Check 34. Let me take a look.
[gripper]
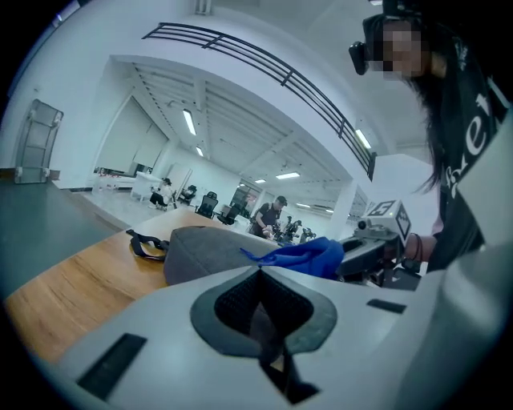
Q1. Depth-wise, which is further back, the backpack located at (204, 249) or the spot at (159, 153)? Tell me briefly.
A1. The spot at (159, 153) is farther.

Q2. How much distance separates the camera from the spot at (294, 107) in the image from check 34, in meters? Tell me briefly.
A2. Its depth is about 1.55 m.

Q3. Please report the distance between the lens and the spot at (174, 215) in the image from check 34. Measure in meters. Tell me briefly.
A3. Around 0.65 m.

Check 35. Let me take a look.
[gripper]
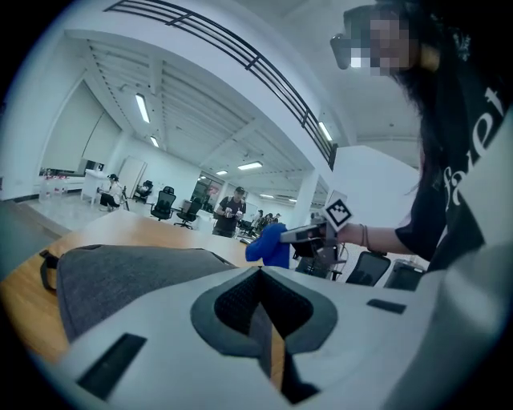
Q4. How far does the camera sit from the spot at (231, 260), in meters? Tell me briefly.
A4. Maybe 0.59 m.

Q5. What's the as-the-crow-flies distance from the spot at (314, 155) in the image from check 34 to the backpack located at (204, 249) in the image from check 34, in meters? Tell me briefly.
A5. I'd say 2.99 m.

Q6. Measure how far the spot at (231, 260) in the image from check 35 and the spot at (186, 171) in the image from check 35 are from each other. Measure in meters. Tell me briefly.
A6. 5.77 m

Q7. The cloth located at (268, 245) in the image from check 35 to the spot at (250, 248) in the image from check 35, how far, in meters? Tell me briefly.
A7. approx 0.05 m

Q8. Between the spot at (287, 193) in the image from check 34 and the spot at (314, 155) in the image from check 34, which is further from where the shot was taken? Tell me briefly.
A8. My answer is the spot at (287, 193) in the image from check 34.

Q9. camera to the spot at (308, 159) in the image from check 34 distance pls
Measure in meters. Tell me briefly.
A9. Somewhere near 2.77 m.

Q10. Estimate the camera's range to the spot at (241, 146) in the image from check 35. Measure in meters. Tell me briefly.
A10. I'd say 3.07 m.

